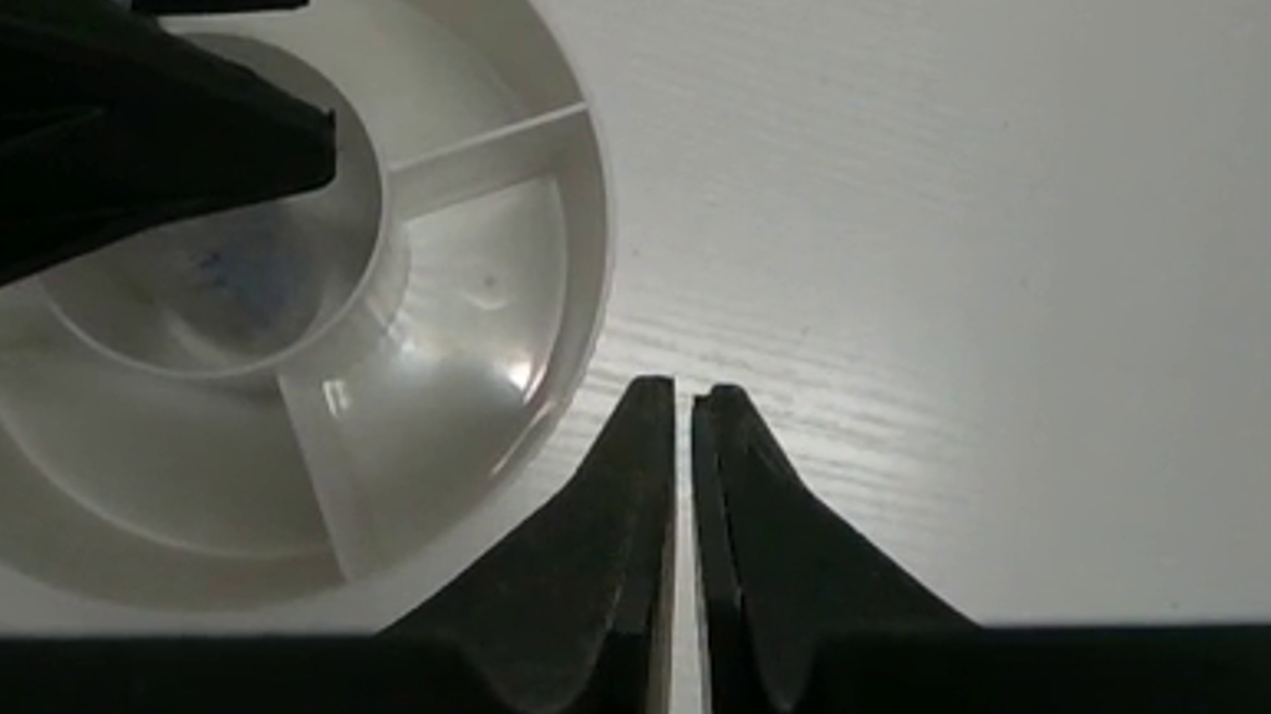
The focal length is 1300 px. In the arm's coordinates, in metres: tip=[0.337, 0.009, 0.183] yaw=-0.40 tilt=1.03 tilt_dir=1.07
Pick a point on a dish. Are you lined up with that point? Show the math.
Dish: pixel (123, 518)
Where the gripper would land if lowered straight down: (558, 427)
Error right in the picture: about -0.102 m
Error up in the picture: about -0.020 m
Picture right, in the arm's axes = (cos(yaw), sin(yaw)) = (cos(-0.40), sin(-0.40)) = (0.921, -0.389)
Picture up, in the arm's axes = (-sin(yaw), cos(yaw)) = (0.389, 0.921)
Move = error right * picture right + error up * picture up = -0.102 * (0.921, -0.389) + (-0.020) * (0.389, 0.921) = (-0.102, 0.021) m
Target = tip + move = (0.337, 0.009) + (-0.102, 0.021) = (0.235, 0.030) m
Distance to move = sqrt((-0.102)^2 + 0.021^2) = 0.104 m
Lined up (within 0.02 m)? 0.104 >= 0.02, so no
